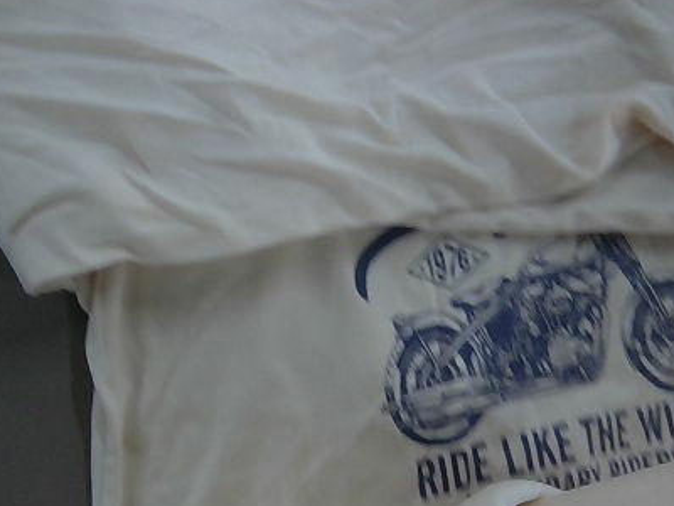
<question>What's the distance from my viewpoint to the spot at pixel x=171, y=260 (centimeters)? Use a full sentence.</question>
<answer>The spot at pixel x=171, y=260 lies at roughly 28.9 cm from the camera.</answer>
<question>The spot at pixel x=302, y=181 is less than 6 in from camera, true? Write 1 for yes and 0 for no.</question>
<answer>0</answer>
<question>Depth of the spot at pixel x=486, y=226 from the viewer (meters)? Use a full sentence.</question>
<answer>Along the camera's viewing axis, the spot at pixel x=486, y=226 is 0.351 m out.</answer>
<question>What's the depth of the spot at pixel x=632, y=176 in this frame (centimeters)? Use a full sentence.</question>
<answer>From the viewpoint of this photo, the spot at pixel x=632, y=176 is 38.2 cm away.</answer>
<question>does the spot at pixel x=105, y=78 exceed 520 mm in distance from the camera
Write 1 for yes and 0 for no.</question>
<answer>0</answer>
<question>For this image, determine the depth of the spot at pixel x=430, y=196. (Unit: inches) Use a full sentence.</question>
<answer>Relative to the camera, the spot at pixel x=430, y=196 sits at a depth of 13.3 in.</answer>
